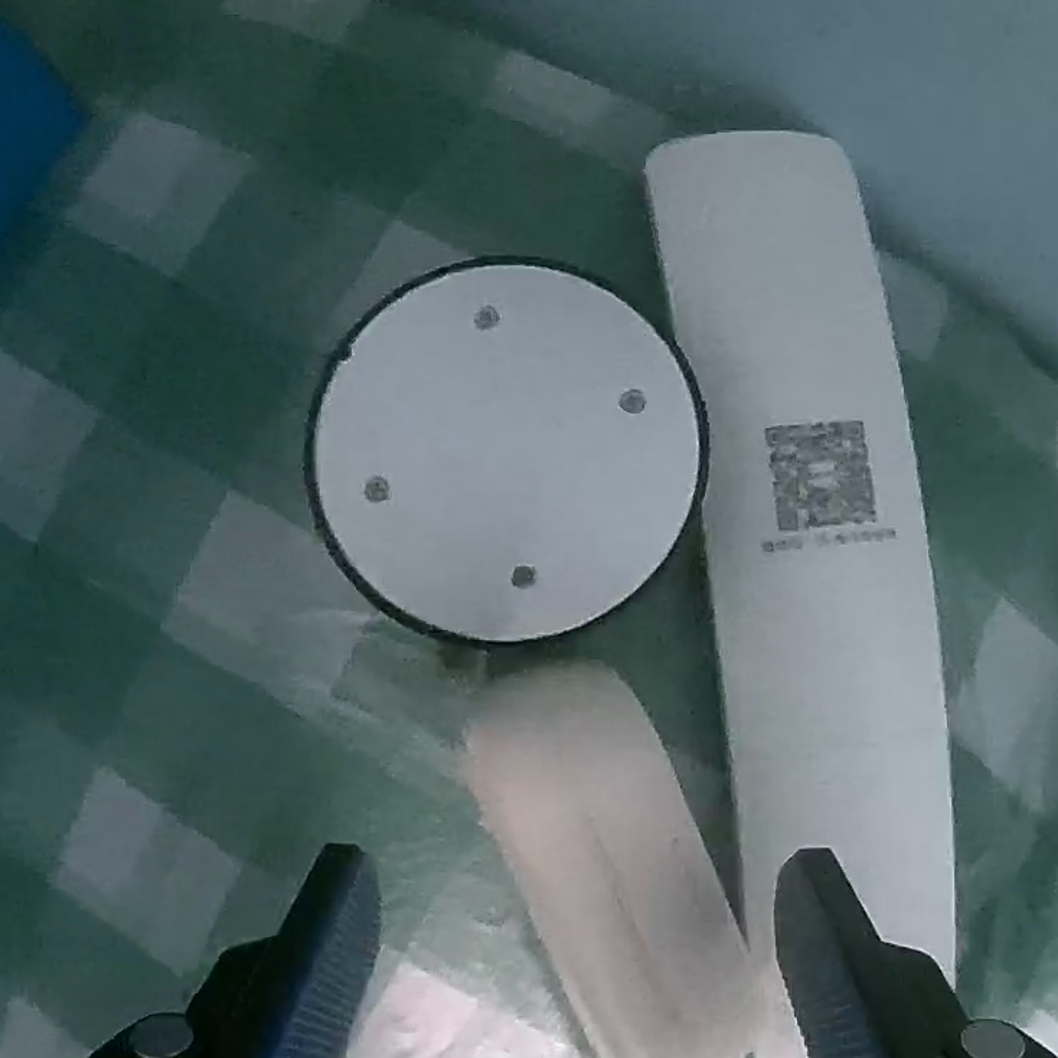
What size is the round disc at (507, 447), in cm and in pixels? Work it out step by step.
Real size ≈ 5.8 cm
Edge pixels: (365, 590), (639, 316)
Size in the image = √((639 - 365)² + (590 - 316)²) = 387 px
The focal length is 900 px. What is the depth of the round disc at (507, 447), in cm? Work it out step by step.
Depth = focal length × real size / size in the image = 900 × 5.8 / 387 = 13.5 cm
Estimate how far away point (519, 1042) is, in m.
0.16
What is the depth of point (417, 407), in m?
0.13
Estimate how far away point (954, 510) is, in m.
0.16
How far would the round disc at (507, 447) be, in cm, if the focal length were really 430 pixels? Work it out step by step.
Depth = focal length × real size / size in the image = 430 × 5.8 / 387 = 6.4 cm
